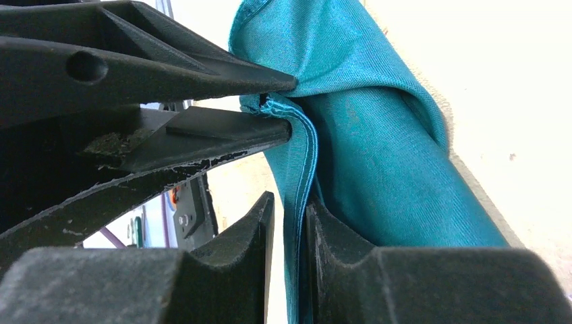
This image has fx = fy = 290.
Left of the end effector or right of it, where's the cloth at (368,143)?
It's right for the cloth at (368,143).
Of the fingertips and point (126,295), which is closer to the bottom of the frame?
Point (126,295) is closer to the bottom edge than the fingertips.
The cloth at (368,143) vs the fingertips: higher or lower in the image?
In the image, the cloth at (368,143) appears higher than the fingertips.
